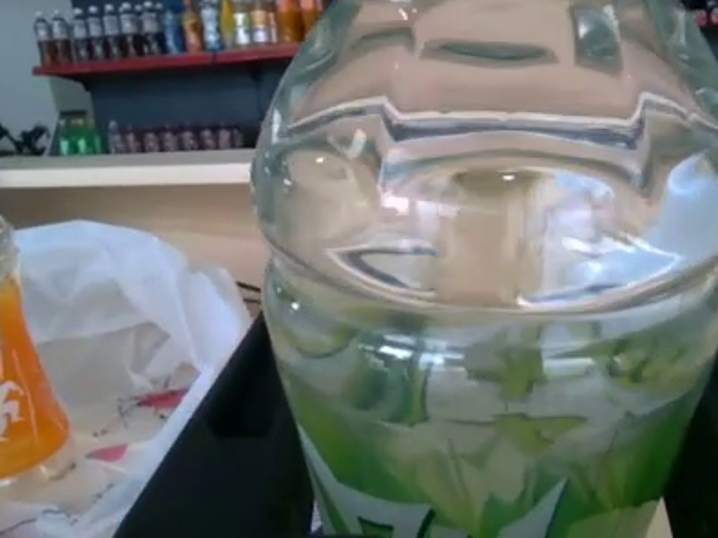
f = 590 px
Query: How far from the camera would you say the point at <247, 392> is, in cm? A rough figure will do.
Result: 10cm
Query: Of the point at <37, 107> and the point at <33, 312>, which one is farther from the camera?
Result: The point at <37, 107>
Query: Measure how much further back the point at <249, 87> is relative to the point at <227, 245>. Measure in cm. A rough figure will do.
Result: 161cm
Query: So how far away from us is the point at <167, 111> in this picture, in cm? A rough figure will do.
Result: 245cm
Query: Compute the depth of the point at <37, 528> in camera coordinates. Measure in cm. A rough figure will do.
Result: 39cm
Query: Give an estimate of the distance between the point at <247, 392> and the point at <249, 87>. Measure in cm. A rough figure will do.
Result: 237cm
